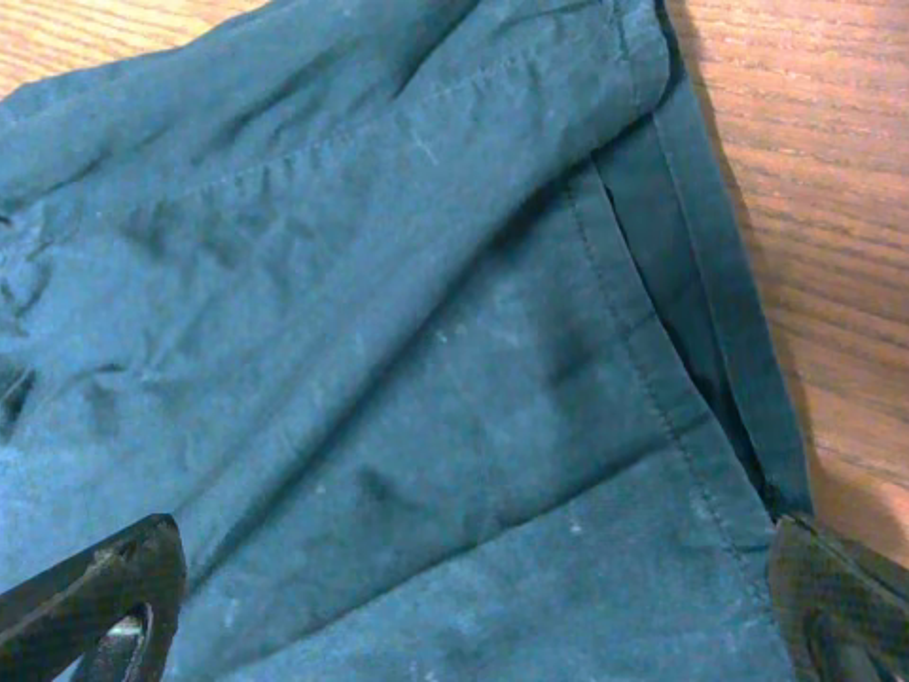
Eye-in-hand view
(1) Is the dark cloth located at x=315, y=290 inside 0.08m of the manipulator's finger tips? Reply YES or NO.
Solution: NO
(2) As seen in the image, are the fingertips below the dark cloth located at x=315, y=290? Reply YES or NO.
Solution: YES
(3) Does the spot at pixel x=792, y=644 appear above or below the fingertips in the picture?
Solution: below
